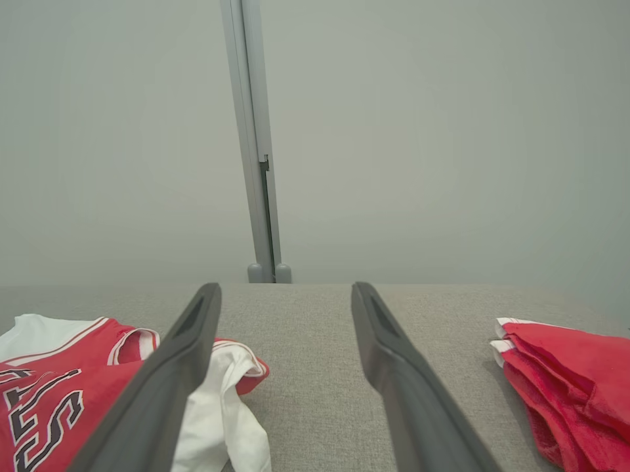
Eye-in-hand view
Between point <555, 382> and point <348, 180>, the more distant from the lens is point <348, 180>.
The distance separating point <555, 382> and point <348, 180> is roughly 52.2 cm.
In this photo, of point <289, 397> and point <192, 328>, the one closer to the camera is point <192, 328>.
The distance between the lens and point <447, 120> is 64.5 cm.
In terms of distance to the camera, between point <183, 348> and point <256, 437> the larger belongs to point <256, 437>.
